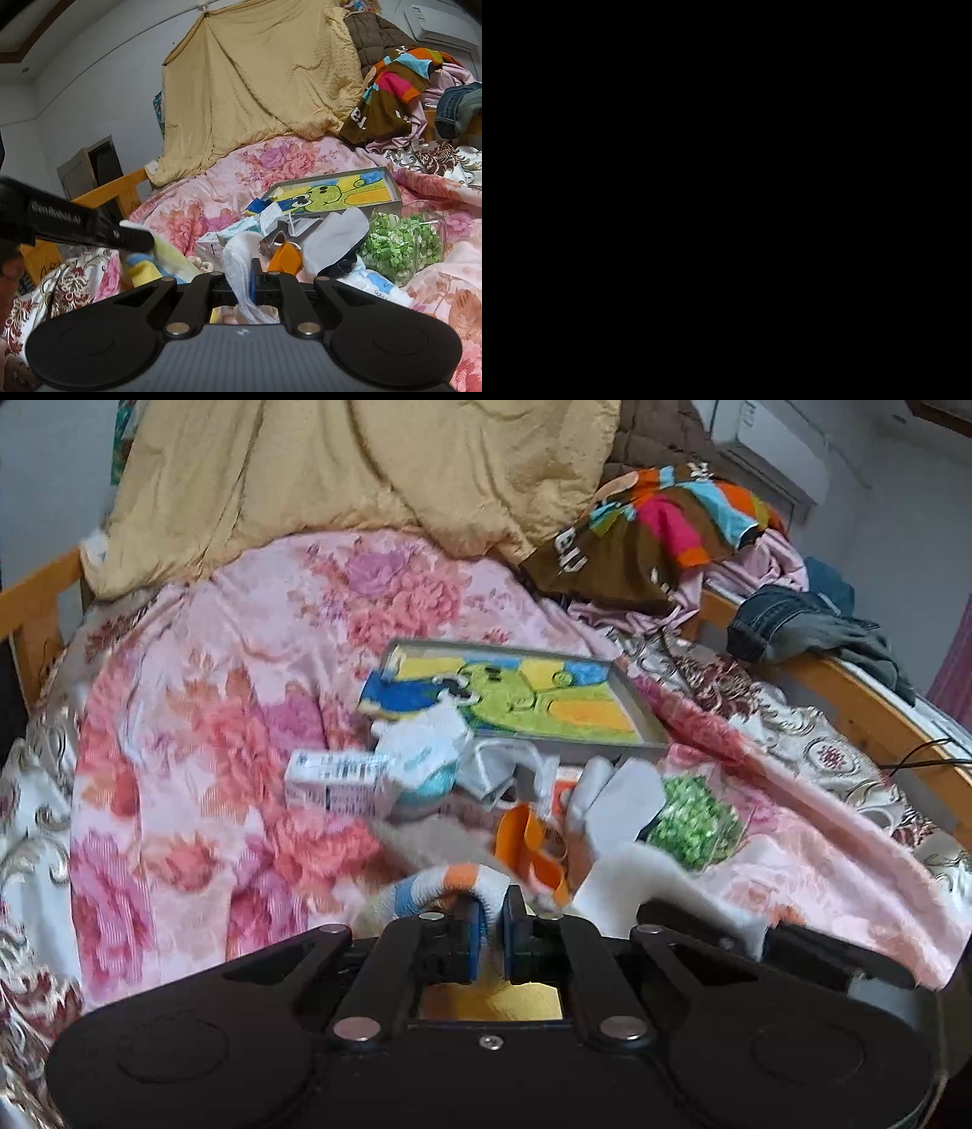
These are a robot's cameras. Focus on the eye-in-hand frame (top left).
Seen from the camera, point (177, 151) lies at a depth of 1.19 m.
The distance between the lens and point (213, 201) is 0.75 m.
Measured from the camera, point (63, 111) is 1.50 m away.
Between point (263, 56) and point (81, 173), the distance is 1.62 m.
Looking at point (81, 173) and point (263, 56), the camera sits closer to point (263, 56).
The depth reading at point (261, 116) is 1.04 m.
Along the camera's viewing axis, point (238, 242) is 0.13 m out.
